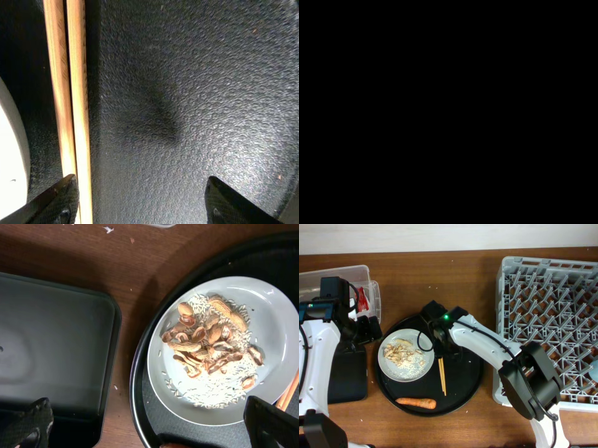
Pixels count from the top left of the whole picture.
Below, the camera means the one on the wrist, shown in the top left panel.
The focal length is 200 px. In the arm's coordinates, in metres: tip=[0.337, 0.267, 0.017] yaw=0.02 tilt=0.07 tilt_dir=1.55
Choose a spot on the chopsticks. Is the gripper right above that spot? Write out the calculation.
Chopsticks: pixel (69, 93)
Spot straight below the gripper: (139, 159)
Gap right in the image ~ -0.033 m
Gap up in the image ~ 0.041 m
Image right, in the arm's axes = (cos(yaw), sin(yaw)) = (cos(0.02), sin(0.02)) = (1.000, 0.020)
Image up, in the arm's axes = (-sin(yaw), cos(yaw)) = (-0.020, 1.000)
Move = gap right * image right + gap up * image up = -0.033 * (1.000, 0.020) + 0.041 * (-0.020, 1.000) = (-0.034, 0.040) m
Target = tip + move = (0.337, 0.267) + (-0.034, 0.040) = (0.303, 0.307) m
Length of the move = sqrt((-0.034)**2 + 0.040**2) = 0.052 m
Lined up (within 0.02 m)? 0.052 >= 0.02, so no
